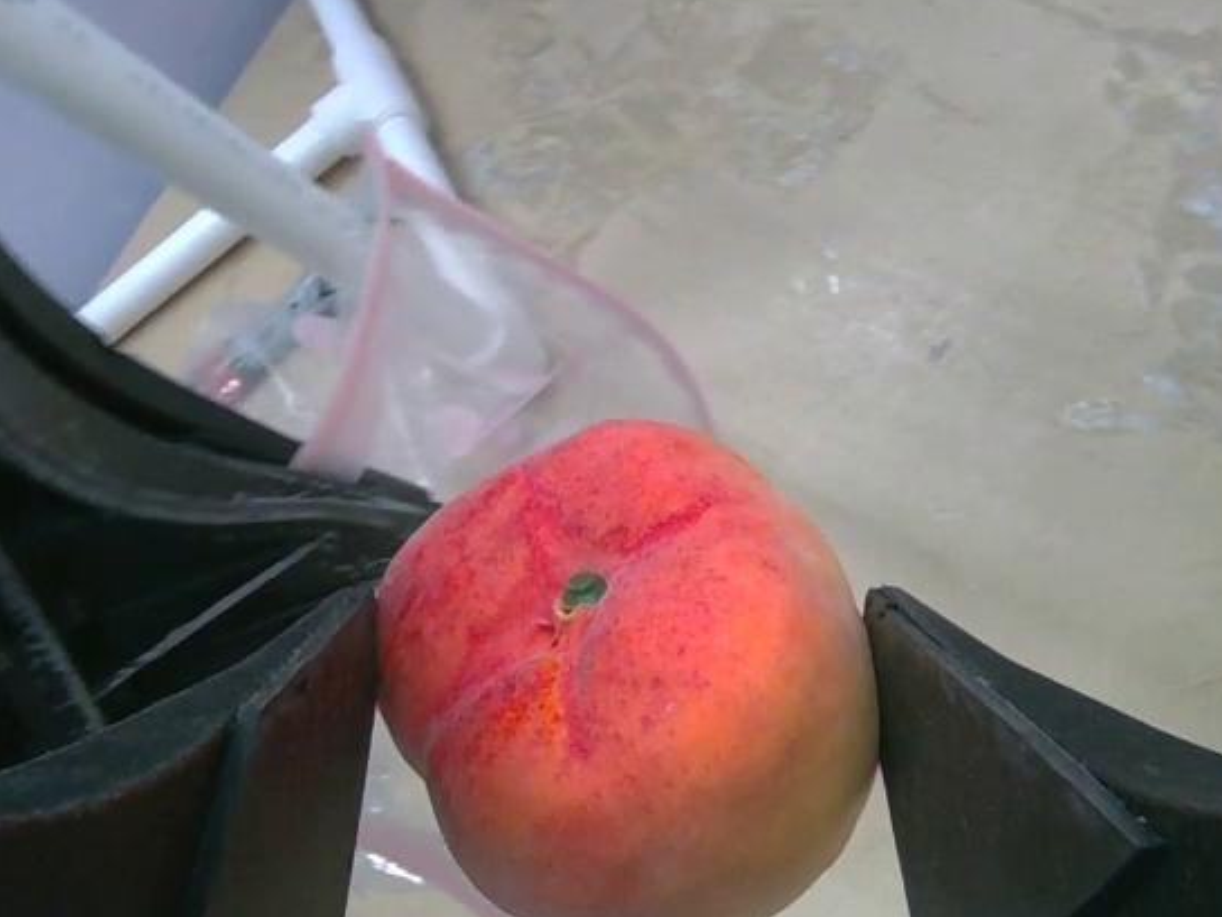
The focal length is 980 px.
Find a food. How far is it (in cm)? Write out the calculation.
Position in the image: (626, 667)
Edge pixels: (430, 796), (848, 587)
Size in the image = sqrt((848 - 430)^2 + (796 - 587)^2) = 467 px
True size ≈ 6.3 cm
Depth = focal length * true size / size in the image = 980 * 6.3 / 467 = 13.2 cm
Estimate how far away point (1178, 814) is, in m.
0.061
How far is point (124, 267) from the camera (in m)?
0.598
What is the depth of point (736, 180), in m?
0.437
